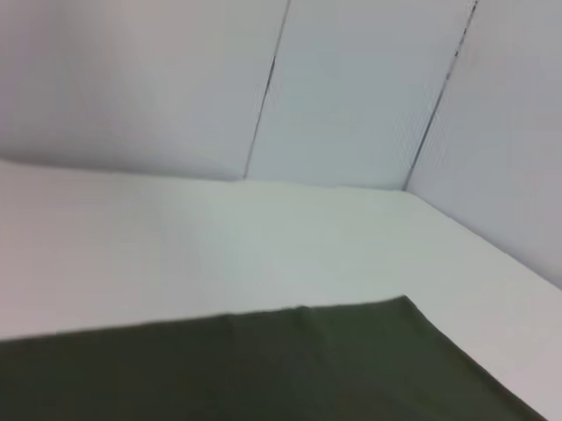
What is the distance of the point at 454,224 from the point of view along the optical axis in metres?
0.978

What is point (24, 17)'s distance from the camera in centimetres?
65.7

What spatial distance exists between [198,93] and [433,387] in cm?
52.1

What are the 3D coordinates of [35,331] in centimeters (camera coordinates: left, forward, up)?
(19.2, 43.4, -9.5)

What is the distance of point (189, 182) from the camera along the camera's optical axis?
816mm

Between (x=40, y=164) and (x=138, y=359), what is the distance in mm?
416

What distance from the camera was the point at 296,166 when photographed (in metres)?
0.943

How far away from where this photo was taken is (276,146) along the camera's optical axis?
0.904m

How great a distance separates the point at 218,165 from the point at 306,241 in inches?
8.80

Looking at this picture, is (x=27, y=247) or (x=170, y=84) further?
(x=170, y=84)

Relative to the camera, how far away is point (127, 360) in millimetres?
429

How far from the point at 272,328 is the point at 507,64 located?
2.195ft

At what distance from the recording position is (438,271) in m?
0.765

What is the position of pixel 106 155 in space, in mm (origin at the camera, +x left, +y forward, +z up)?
(244, 780, 85)

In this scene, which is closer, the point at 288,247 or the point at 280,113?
the point at 288,247

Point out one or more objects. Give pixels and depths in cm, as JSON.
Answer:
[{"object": "shirt", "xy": [262, 368], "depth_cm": 46.2}]

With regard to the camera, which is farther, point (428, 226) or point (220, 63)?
point (428, 226)

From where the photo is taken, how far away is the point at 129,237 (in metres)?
0.614
